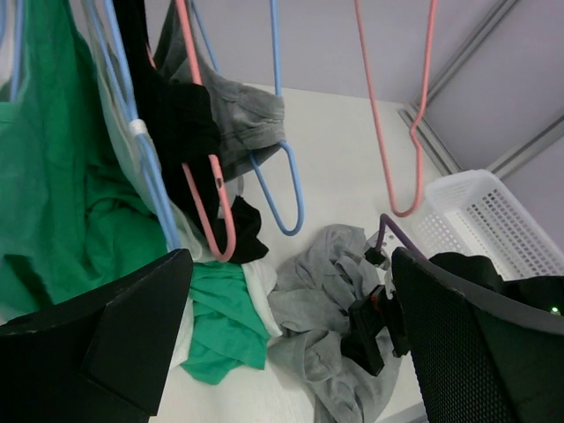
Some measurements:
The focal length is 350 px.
(1) From the camera's viewpoint, is the gripper to the left of the green garment at (230,338)?
Solution: no
(2) Which lies at a greater distance from the gripper's fingertips, the grey garment at (328,277) or the black garment at (174,110)?
Solution: grey garment
(3) Does the green garment at (230,338) lie farther from the camera than the black garment at (174,110), or closer to it?
Solution: farther
(4) Toward the green garment at (230,338), does the black garment at (174,110) need to move up or down in the image?
Solution: down
